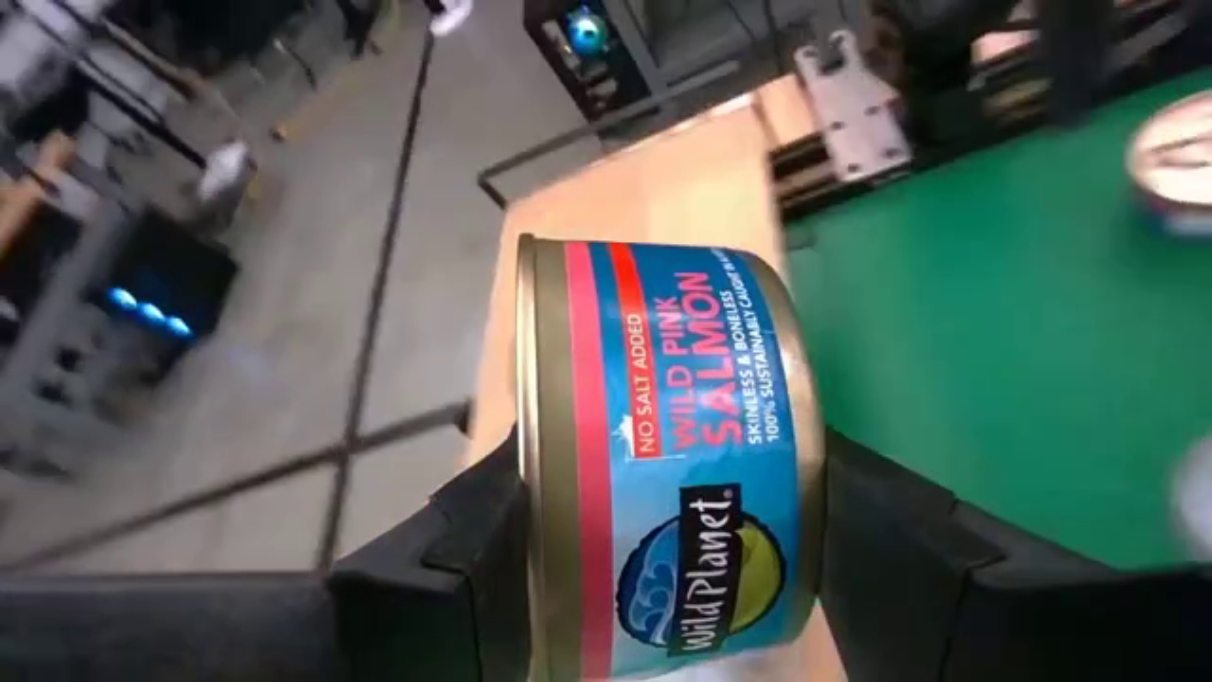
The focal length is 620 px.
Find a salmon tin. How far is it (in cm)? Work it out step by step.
Location: (665, 455)
Opposite edges: (512, 458), (822, 458)
Size in pixels = 822 - 512 = 310 px
Real size ~ 4.4 cm
Depth = focal length * real size / size in pixels = 620 * 4.4 / 310 = 8.8 cm
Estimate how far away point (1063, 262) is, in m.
0.401
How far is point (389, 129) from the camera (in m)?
3.142
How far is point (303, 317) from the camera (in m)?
2.603
